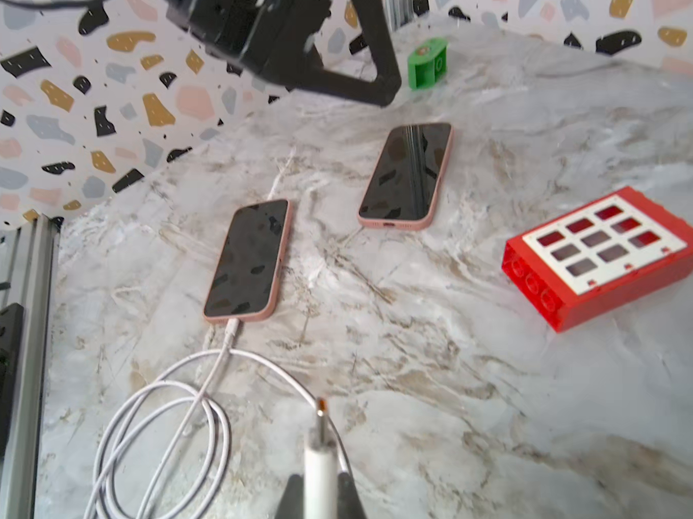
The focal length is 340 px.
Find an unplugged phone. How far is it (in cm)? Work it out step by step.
Pixel: (406, 174)
Opposite edges: (375, 167), (441, 183)
Apparent size = sqrt((441 - 375)**2 + (183 - 167)**2) = 68 px
True size ~ 7.4 cm
Depth = focal length * true size / apparent size = 340 * 7.4 / 68 = 37.0 cm
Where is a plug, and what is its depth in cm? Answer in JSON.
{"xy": [319, 449], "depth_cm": 6.5}
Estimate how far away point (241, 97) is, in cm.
62.1
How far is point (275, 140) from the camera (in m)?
0.50
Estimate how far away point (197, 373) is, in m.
0.31
